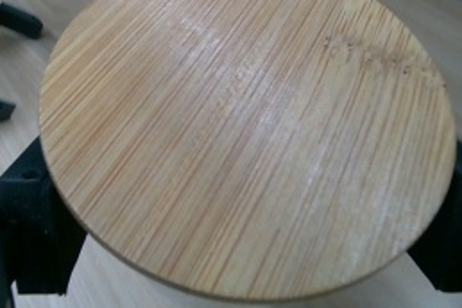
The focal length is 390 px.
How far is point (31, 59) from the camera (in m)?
0.39
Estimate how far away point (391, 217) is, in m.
0.06
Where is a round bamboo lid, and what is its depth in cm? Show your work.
Pixel: (244, 119)
Edges: (40, 127), (453, 127)
Size in pixels = 453 − 40 = 413 px
Physical size ≈ 7.6 cm
Depth = focal length × physical size / size in pixels = 390 × 7.6 / 413 = 7.2 cm
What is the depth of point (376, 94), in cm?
7.6
